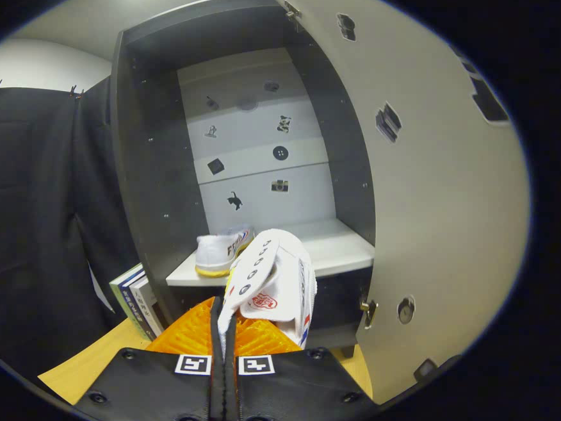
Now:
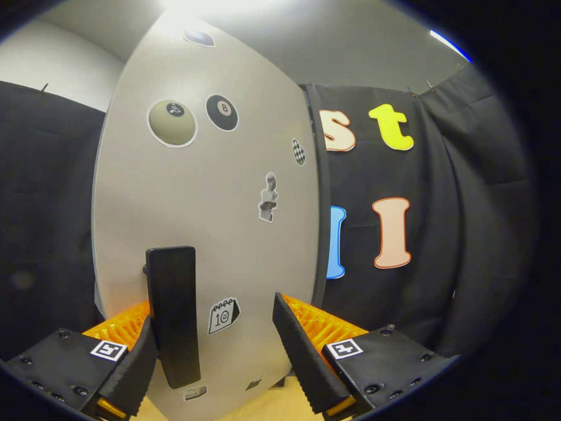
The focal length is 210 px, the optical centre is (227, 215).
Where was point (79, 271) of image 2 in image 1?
[70, 262]
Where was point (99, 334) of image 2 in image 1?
on the gripper
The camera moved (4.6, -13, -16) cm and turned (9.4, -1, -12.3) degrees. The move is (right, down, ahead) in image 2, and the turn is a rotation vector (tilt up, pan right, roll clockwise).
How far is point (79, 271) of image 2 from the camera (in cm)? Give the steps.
Match in image 1: (70, 262)
Lens distortion: too large to triangulate
Estimated depth ≈ 83.5 cm
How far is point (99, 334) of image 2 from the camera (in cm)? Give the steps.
Match in image 1: it moves with the camera, so can't triangulate
Estimated depth ≈ 7.9 cm
